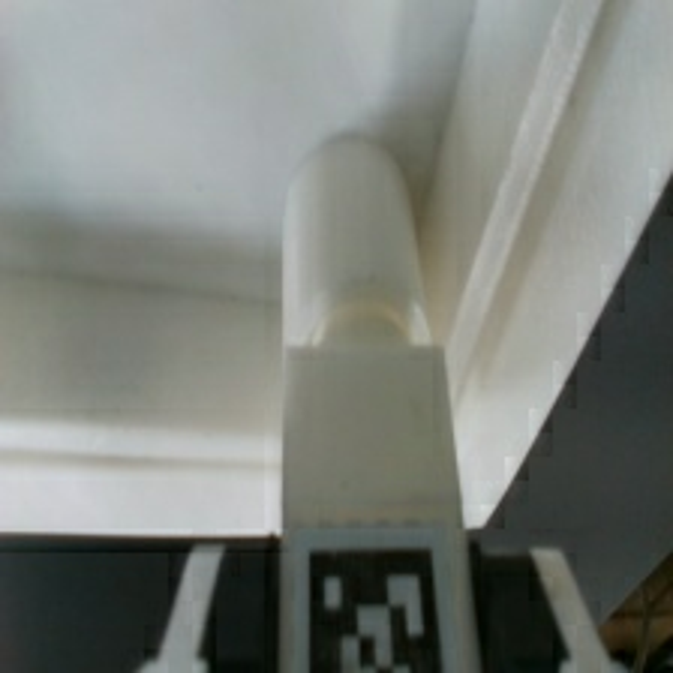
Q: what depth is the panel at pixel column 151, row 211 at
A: About 114 millimeters from the camera.
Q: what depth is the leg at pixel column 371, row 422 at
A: About 74 millimeters from the camera.
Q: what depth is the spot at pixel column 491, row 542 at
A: About 221 millimeters from the camera.
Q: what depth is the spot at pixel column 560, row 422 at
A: About 177 millimeters from the camera.
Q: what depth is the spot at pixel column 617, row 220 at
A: About 89 millimeters from the camera.
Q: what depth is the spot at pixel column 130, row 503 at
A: About 121 millimeters from the camera.
